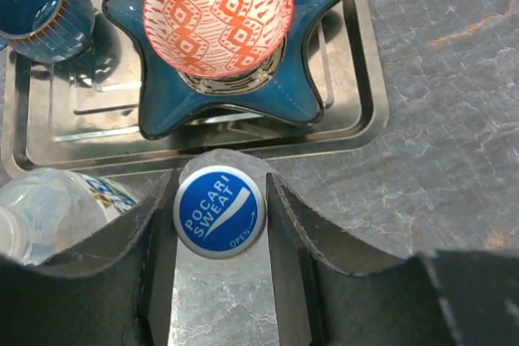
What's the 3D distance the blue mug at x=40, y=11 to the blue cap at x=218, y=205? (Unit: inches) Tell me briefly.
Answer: Just about 13.3 in.
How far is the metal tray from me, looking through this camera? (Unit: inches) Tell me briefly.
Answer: Around 14.7 in.
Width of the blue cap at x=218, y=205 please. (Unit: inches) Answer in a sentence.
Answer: I'd say 1.1 in.
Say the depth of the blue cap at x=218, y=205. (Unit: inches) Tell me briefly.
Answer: 4.8 in from the camera.
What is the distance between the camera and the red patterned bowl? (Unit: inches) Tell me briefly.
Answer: 13.9 in from the camera.
